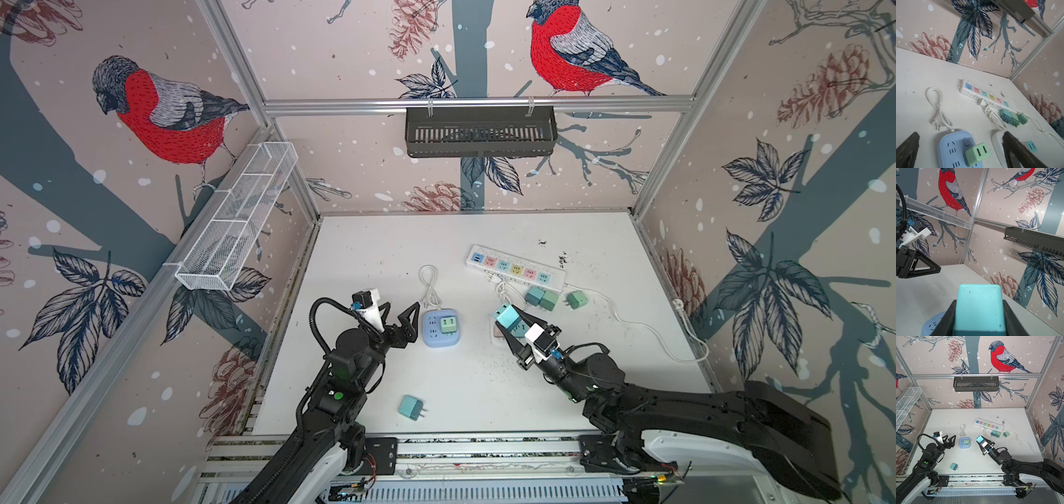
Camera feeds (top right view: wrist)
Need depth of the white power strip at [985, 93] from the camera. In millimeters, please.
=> 475 mm
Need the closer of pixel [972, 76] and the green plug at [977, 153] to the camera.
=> The green plug at [977, 153]
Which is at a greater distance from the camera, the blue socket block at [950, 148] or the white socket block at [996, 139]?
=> The white socket block
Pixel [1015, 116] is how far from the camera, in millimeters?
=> 487 mm
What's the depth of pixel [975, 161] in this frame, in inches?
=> 7.6 in
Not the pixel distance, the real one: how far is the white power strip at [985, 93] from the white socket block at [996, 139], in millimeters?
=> 198 mm
